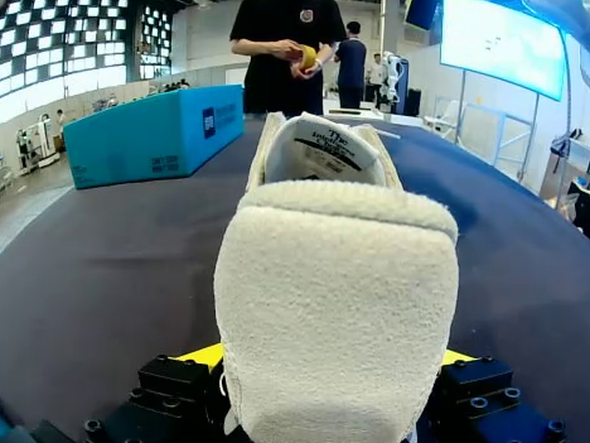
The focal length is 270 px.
[request] Tell which is farther away: the point at (131, 153) or the point at (473, 321).
A: the point at (131, 153)
B: the point at (473, 321)
[reply] A
[request] Guess how far the point at (545, 144) is from the lens.
A: 6401 mm
B: 1936 mm
C: 3520 mm
[reply] B
[request] Depth ordering question: the point at (179, 59) in front of the point at (160, 242) relative to the camera?
A: Yes
B: No
[reply] B
[request] how far is the point at (545, 144) from the point at (131, 153) in real life
A: 6690 mm
B: 23780 mm
C: 3548 mm
D: 12613 mm
[reply] C
[request] How far does the camera sit from the point at (517, 176)?
A: 1187 mm
B: 2336 mm
[reply] B
